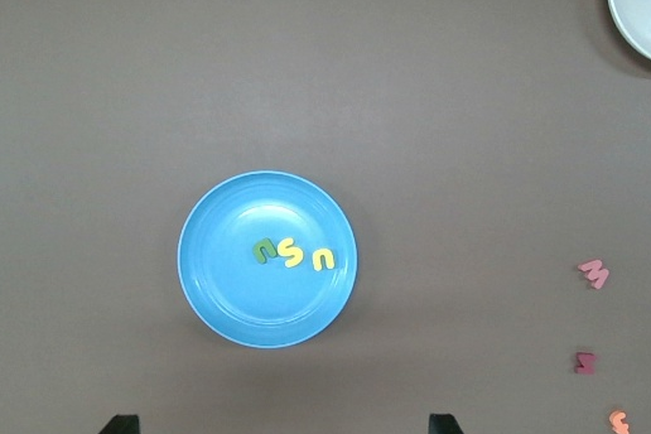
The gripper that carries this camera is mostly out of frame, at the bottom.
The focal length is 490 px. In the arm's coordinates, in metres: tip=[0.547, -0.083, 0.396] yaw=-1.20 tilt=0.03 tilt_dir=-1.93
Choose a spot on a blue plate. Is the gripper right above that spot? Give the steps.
Blue plate: pixel (225, 299)
Going straight down, the gripper lands at: (301, 258)
Error right in the picture ≈ -0.088 m
Error up in the picture ≈ -0.045 m
Picture right, in the arm's axes = (cos(yaw), sin(yaw)) = (cos(-1.20), sin(-1.20)) = (0.362, -0.932)
Picture up, in the arm's axes = (-sin(yaw), cos(yaw)) = (0.932, 0.362)
Move = error right × picture right + error up × picture up = -0.088 × (0.362, -0.932) + (-0.045) × (0.932, 0.362) = (-0.074, 0.066) m
Target = tip + move = (0.547, -0.083) + (-0.074, 0.066) = (0.473, -0.017) m
Length of the move = √((-0.074)² + 0.066²) = 0.099 m
Lined up (within 0.02 m)? 0.099 ≥ 0.02, so no
